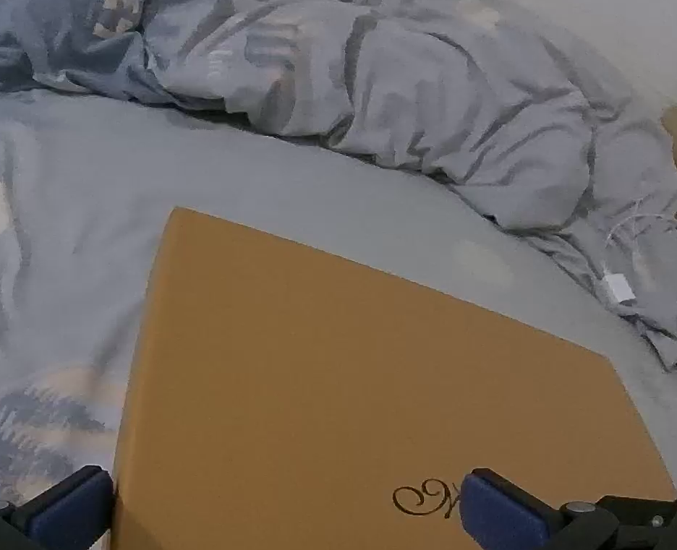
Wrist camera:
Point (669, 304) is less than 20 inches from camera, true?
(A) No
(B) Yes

A

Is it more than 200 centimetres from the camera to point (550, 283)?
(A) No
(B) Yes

A

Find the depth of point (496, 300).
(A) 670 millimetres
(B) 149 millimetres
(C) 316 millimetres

A

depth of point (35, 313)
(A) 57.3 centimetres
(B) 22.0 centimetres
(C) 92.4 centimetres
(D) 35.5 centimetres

D

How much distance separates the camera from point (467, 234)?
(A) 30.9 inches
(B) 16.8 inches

A

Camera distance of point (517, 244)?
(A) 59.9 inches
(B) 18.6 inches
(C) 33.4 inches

C

